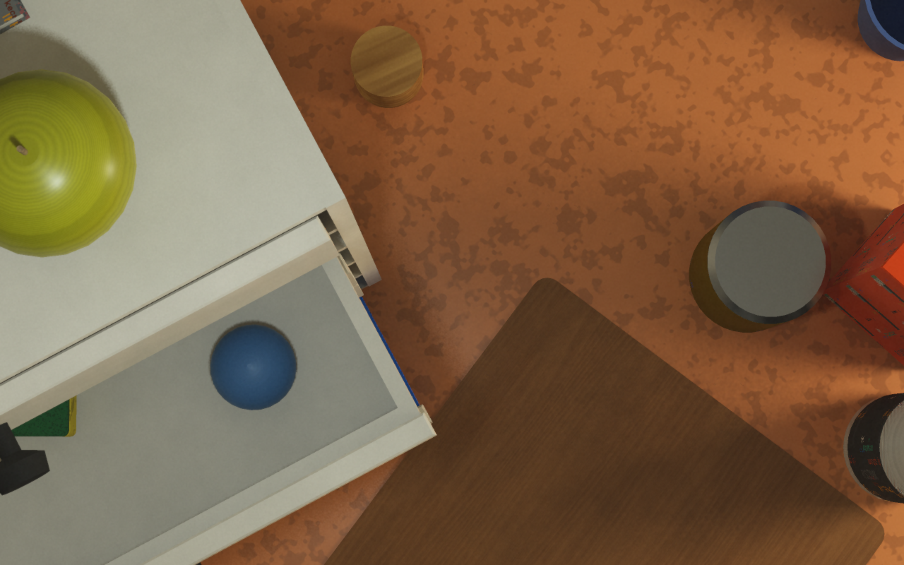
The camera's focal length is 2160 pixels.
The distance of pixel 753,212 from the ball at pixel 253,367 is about 0.37 m.
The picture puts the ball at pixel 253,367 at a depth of 1.06 m.
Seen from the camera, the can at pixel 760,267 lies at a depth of 1.28 m.
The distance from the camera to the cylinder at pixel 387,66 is 1.36 m.
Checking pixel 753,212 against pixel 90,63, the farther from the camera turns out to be pixel 753,212.
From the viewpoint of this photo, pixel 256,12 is 1.41 m away.
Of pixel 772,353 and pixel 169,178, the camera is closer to pixel 169,178.
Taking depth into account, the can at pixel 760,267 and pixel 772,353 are 0.12 m apart.
